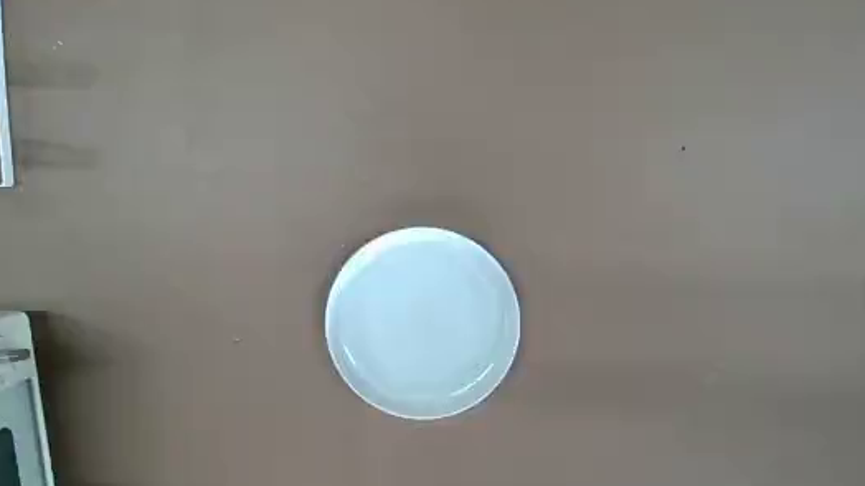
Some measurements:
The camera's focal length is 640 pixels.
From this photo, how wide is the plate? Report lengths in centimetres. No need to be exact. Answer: ~18 cm
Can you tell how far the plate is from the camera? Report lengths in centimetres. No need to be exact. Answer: ~62 cm
